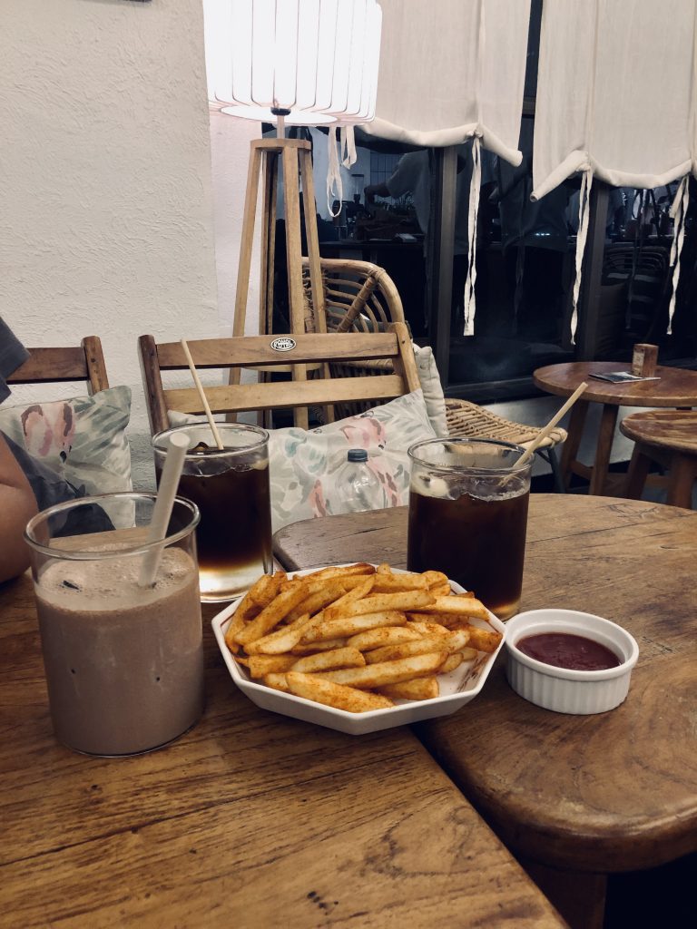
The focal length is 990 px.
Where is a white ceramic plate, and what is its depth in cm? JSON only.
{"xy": [371, 719], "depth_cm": 59.1}
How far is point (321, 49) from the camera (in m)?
1.616
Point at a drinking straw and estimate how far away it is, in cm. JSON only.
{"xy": [163, 506], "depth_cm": 56.6}
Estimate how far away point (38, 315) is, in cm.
160.4
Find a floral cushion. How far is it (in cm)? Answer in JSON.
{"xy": [327, 457], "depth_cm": 130.8}
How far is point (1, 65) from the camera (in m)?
1.456
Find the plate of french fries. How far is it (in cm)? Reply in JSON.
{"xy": [358, 646], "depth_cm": 63.1}
